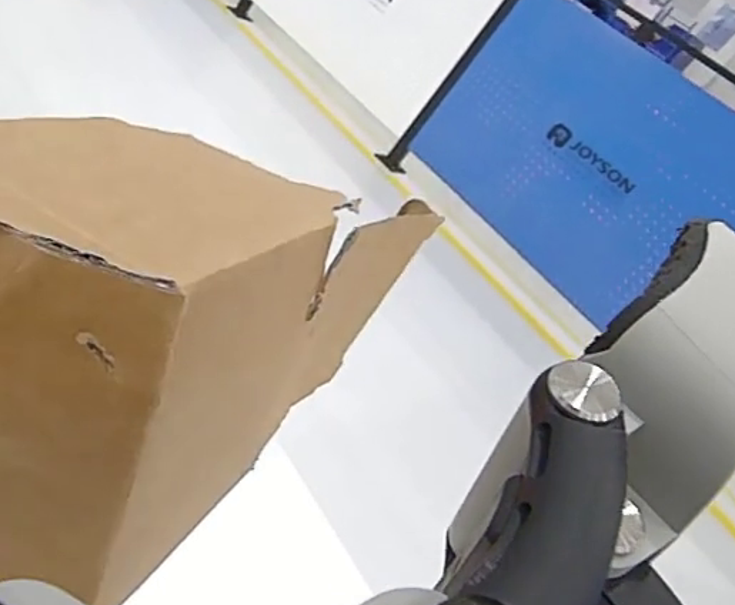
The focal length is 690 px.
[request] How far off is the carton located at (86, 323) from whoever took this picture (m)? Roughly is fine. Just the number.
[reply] 0.1
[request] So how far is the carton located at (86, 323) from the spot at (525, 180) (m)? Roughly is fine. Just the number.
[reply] 2.9
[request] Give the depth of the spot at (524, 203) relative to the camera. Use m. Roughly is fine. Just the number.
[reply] 2.9
